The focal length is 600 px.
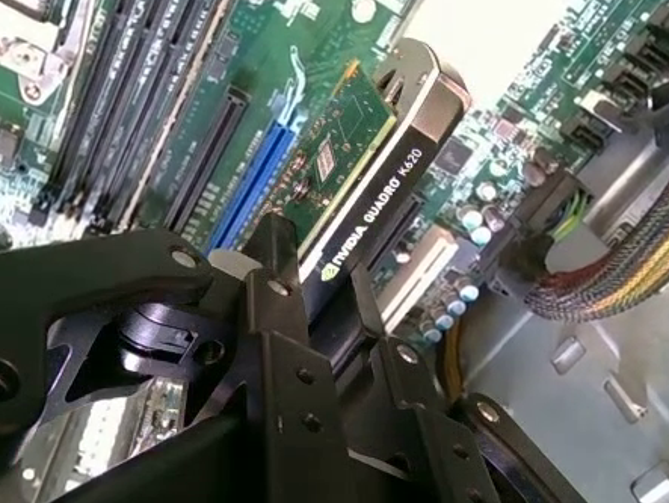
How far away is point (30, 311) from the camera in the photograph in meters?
0.07

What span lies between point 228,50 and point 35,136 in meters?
0.08

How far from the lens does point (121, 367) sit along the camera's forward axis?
0.10 metres

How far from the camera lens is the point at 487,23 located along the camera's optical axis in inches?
8.62

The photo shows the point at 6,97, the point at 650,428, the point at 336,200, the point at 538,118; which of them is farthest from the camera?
the point at 538,118

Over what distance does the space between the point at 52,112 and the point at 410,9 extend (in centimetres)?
13.7

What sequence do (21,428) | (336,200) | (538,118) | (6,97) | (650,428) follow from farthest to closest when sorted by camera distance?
1. (538,118)
2. (6,97)
3. (650,428)
4. (336,200)
5. (21,428)

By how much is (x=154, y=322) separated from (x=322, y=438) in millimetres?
38

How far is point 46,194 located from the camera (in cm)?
22.7

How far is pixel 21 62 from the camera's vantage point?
206 millimetres

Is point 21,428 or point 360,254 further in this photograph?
point 360,254

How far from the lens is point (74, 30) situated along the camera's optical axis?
0.21 metres

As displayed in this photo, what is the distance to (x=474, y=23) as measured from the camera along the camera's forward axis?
219mm

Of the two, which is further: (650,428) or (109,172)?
(109,172)

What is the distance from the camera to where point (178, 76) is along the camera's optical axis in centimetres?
21.8

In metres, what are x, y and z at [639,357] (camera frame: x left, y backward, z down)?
(-0.099, -0.201, 0.035)

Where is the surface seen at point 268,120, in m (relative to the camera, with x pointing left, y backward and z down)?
(0.026, -0.231, -0.050)

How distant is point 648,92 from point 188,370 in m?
0.21

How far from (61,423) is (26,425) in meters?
0.19

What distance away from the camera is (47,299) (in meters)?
0.08

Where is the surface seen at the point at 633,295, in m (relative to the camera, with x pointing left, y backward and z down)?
(-0.089, -0.185, 0.013)

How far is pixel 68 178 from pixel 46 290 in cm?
16.8

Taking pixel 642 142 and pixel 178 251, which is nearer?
pixel 178 251
